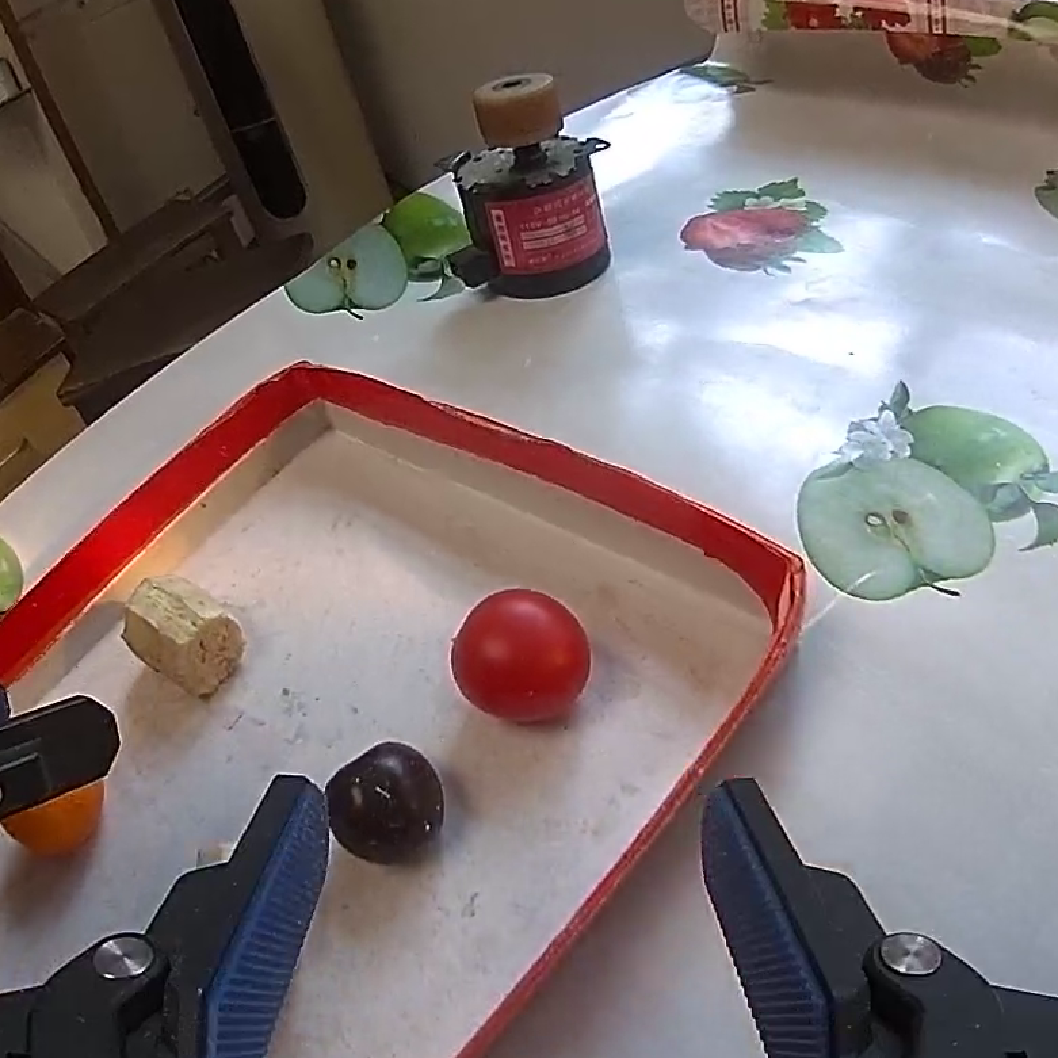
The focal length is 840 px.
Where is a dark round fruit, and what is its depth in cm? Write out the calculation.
Location: (386, 798)
Edge pixels: (355, 760), (417, 852)
Size in pixels = √((417 - 355)² + (852 - 760)²) = 111 px
Physical size ≈ 2.5 cm
Distance from the camera = focal length × physical size / size in pixels = 840 × 2.5 / 111 = 18.9 cm
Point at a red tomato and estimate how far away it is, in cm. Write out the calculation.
Location: (522, 659)
Edge pixels: (460, 625), (583, 687)
Size in pixels = √((583 - 460)² + (687 - 625)²) = 138 px
Physical size ≈ 3.2 cm
Distance from the camera = focal length × physical size / size in pixels = 840 × 3.2 / 138 = 19.5 cm
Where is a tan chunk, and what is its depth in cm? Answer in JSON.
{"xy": [183, 633], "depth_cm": 22.3}
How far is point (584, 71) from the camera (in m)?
1.433
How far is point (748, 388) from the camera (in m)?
0.272
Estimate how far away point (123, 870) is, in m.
0.204
